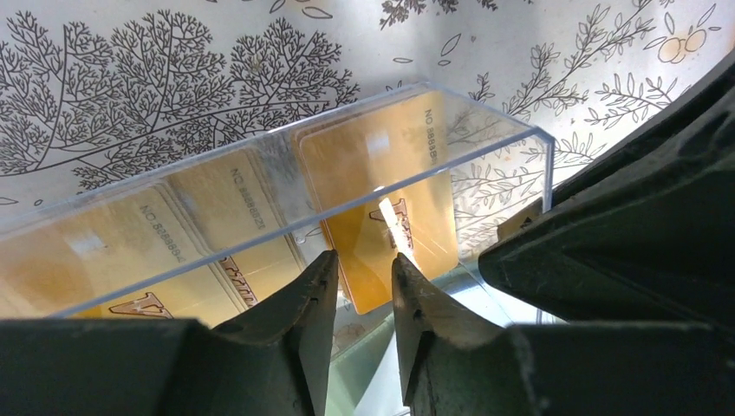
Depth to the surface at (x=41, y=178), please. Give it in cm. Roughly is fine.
14 cm or so.
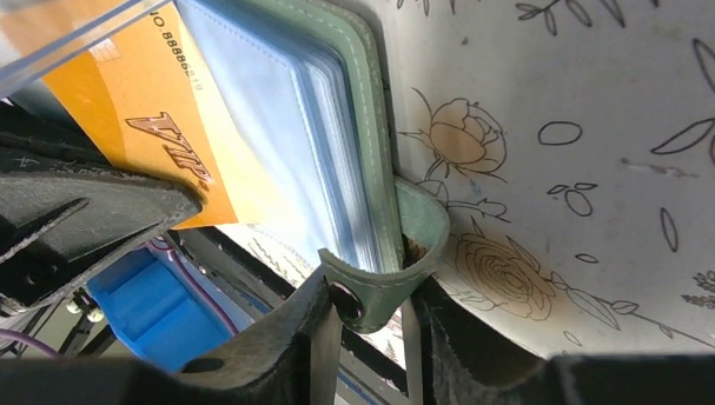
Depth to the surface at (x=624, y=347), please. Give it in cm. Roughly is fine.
10 cm or so.
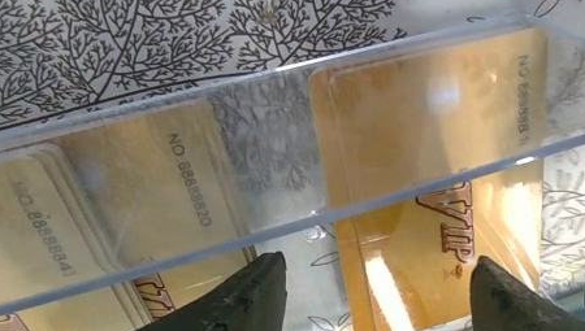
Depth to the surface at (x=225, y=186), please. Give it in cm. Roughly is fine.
14 cm or so.
